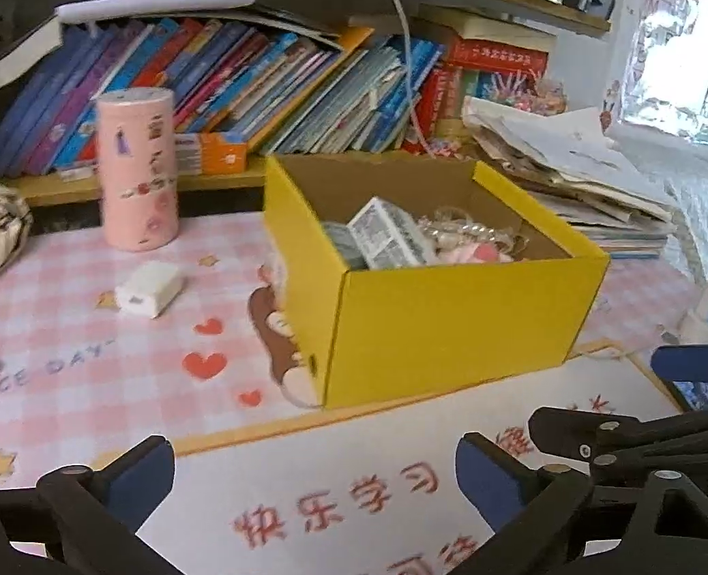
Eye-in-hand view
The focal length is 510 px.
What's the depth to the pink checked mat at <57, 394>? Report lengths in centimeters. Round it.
33 centimeters
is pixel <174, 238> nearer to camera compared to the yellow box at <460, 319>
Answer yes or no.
No
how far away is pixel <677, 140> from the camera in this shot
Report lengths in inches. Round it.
52 inches
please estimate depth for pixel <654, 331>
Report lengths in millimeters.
532 millimeters
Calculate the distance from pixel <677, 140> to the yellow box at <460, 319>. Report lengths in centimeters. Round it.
145 centimeters
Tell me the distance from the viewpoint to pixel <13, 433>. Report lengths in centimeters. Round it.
29 centimeters
